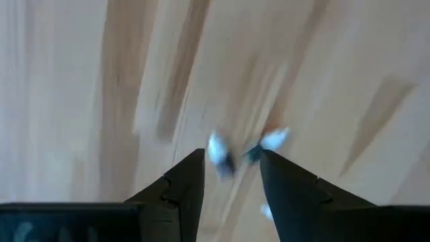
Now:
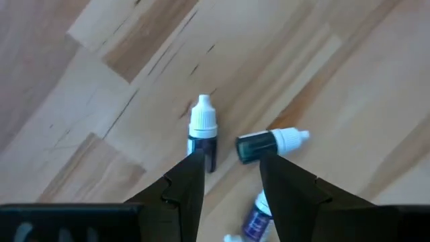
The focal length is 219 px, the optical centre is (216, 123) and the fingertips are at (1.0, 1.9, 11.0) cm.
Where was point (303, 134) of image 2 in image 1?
[286, 130]
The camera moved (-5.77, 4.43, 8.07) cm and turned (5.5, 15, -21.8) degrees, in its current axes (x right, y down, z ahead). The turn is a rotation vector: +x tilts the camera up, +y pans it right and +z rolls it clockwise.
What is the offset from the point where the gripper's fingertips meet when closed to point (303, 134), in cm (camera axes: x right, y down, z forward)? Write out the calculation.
Match in image 1: (286, 130)
Lens distortion: small
With the camera's turn undone = (286, 130) rotated by (-5.5, -15, 21.8) degrees = (217, 164)
Shift in x = 217 − 303 = -86 px
Pixels from centre = 217 − 216 = 1 px
Depth = (focal length × move right − pixels from centre × move ahead) / shift = (219 × (-5.77) − 1 × 8.07) / (-86) = (-1263.63 − 8.07) / (-86) = -1271.7 / (-86) = 14.8 cm
Right of the camera = (x − centre x) × depth / focal length = (303 − 216) × 14.8 / 219 = 5.9 cm
Down from the camera = (y − centre y) × depth / focal length = (134 − 123) × 14.8 / 219 = 0.7 cm
Offset = (right, down, depth) − fingertips = (5.9, 0.7, 14.8) − (1.0, 1.9, 11.0) = (4.9, -1.2, 3.8) cm
Would closing now pinch that exact spot? no
